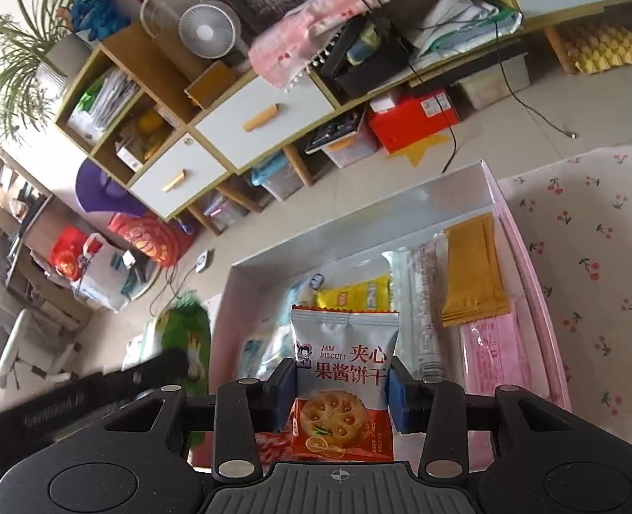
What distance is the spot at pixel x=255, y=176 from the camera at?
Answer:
43.8 in
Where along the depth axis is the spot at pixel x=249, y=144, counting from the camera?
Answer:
38.5 in
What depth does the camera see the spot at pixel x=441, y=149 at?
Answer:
32.9 in
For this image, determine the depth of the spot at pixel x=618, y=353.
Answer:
5.4 in
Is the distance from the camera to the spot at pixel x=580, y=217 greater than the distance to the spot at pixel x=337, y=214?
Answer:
nope
